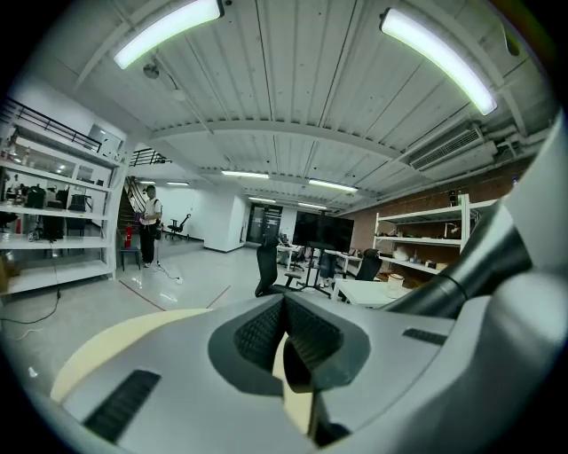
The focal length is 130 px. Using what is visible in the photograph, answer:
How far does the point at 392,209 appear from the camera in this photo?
10.343ft

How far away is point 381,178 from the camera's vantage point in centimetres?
292.4

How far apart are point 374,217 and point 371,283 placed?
10.937 feet

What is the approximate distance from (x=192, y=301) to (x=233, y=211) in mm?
3637

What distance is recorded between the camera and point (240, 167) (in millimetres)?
3781

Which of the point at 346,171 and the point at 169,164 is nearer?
the point at 346,171

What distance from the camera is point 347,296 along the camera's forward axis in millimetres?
1114

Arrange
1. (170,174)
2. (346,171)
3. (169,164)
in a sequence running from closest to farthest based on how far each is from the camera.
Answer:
(346,171) < (169,164) < (170,174)

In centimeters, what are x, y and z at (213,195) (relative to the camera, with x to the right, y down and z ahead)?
(-277.5, -119.3, 472.0)

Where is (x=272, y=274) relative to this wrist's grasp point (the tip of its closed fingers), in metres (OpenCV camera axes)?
(-0.193, 0.600, 1.643)

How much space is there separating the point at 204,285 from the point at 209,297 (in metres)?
0.43

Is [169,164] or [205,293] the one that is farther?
[169,164]

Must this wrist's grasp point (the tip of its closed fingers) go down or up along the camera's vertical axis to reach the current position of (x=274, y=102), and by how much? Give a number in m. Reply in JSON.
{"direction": "up", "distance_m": 1.770}

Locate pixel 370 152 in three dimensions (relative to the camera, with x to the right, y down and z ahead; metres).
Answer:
(1.422, -1.237, 1.863)

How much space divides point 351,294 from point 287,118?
2.46 metres

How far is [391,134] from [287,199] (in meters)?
3.89

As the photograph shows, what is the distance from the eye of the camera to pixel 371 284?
138.2 cm

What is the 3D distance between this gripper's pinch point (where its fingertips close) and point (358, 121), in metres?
2.36

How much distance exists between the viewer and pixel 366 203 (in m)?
4.34

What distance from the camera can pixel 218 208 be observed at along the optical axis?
4734mm

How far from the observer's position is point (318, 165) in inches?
120.52

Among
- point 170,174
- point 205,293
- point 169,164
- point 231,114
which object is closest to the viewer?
point 231,114

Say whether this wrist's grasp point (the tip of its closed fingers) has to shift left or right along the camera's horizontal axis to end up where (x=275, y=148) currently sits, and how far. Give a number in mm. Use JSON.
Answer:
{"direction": "left", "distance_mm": 225}

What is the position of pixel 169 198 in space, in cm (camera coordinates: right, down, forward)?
(-486.6, -119.4, 454.7)

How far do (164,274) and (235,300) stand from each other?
1691 millimetres

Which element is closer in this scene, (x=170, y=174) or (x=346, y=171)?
(x=346, y=171)

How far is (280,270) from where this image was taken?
436.1 centimetres
